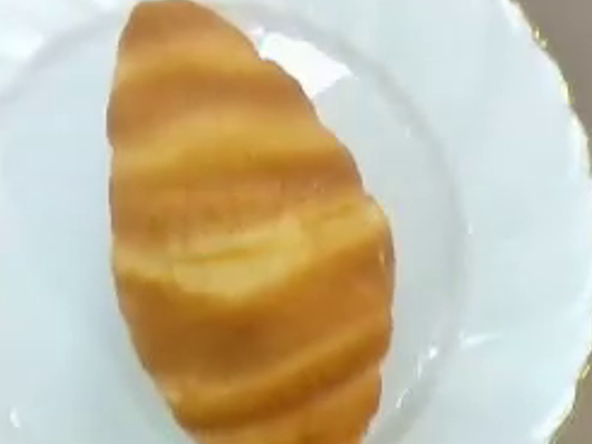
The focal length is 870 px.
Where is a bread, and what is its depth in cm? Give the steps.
Location: (247, 256)
Opposite edges: (111, 275), (391, 268)
Size in the image = sqrt((391 - 111)^2 + (275 - 268)^2) = 280 px
Physical size: about 6.8 cm
Distance from the camera = focal length * physical size / size in the image = 870 * 6.8 / 280 = 21.1 cm
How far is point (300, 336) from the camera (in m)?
0.198
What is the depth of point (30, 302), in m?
0.236
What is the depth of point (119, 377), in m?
0.242
